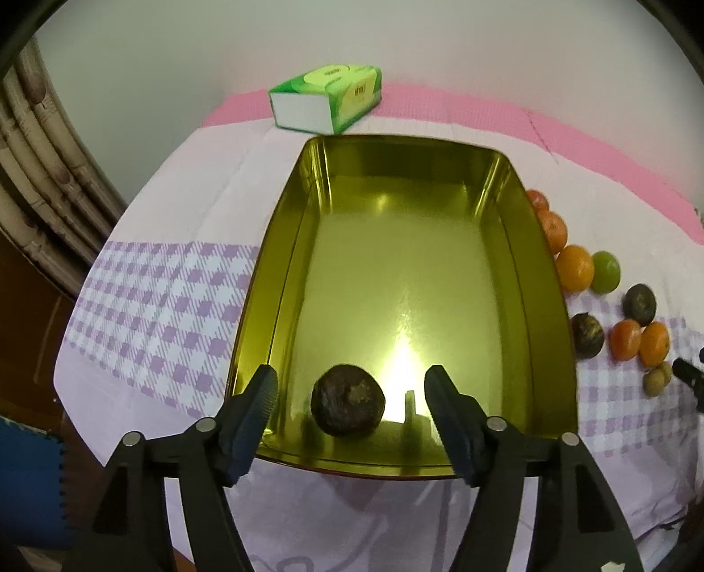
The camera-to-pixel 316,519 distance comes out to 11.4 cm.
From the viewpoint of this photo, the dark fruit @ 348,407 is 12.6 cm away.
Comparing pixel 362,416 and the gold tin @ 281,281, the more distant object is the gold tin @ 281,281.
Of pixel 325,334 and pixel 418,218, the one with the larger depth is pixel 418,218.
